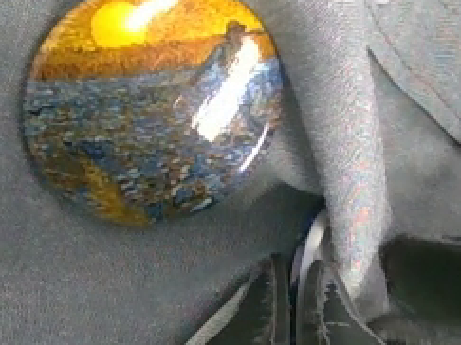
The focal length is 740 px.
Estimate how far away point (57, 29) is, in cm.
10.3
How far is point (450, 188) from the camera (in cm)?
18.5
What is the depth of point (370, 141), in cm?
13.5
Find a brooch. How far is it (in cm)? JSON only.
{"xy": [154, 99], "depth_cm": 11.0}
